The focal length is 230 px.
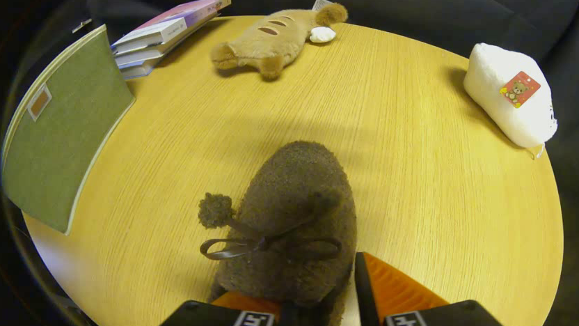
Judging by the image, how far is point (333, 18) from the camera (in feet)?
0.982

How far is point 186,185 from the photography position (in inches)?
8.63

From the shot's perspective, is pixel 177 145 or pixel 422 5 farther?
pixel 422 5

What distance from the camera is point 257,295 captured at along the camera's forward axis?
0.306 feet

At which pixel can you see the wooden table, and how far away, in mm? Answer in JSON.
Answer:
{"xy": [441, 186], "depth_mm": 196}

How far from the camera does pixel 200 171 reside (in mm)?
227

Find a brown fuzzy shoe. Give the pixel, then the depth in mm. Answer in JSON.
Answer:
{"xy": [292, 221], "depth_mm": 121}

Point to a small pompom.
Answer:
[215,210]

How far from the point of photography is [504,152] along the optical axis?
0.212 m

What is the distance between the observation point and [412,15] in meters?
0.388

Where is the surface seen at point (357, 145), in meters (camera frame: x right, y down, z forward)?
(0.070, -0.022, 0.230)

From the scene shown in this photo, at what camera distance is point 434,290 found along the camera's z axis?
0.460 feet

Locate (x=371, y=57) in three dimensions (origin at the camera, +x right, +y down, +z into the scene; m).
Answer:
(0.129, -0.205, 0.327)

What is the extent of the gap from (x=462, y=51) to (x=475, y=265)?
1.951 feet

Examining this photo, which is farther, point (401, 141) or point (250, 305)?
point (401, 141)

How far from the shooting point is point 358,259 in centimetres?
13.0

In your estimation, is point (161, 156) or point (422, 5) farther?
point (422, 5)

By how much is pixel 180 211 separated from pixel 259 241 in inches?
5.14

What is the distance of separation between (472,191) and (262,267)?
0.230 m

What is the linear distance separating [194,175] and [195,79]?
0.632 ft
